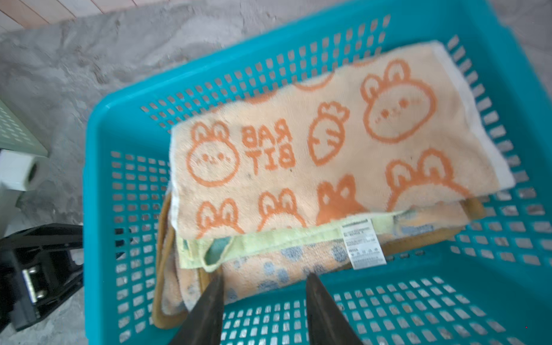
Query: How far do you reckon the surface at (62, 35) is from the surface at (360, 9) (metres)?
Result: It's about 0.548m.
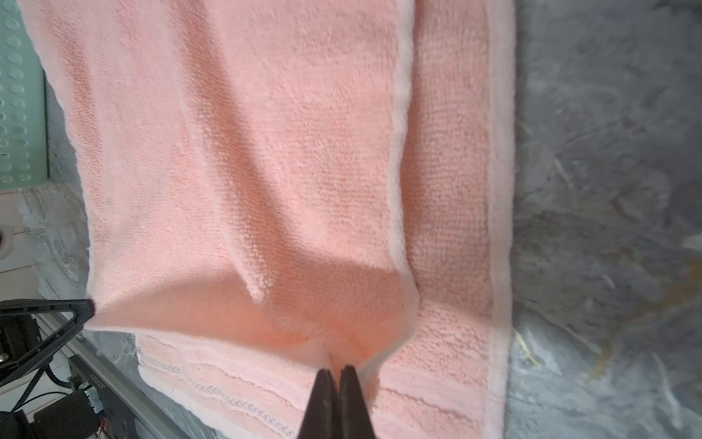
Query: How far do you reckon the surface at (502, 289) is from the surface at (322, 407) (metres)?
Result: It's about 0.076m.
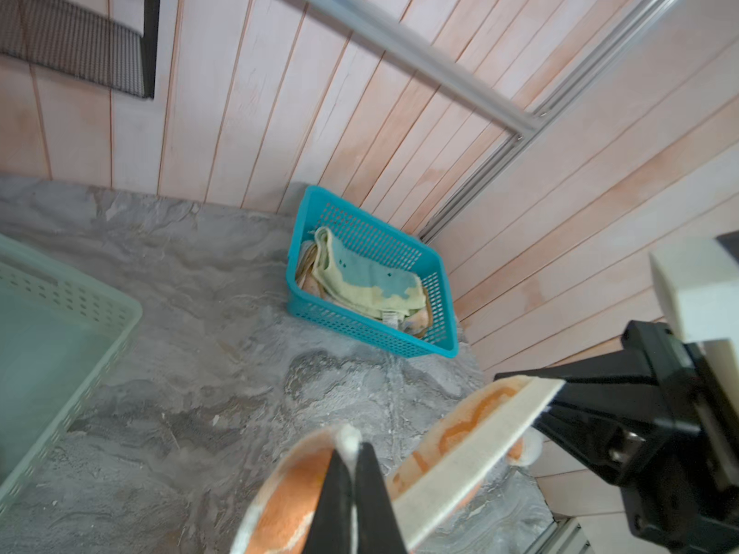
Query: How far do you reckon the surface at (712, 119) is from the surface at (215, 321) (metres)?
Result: It's about 0.872m.
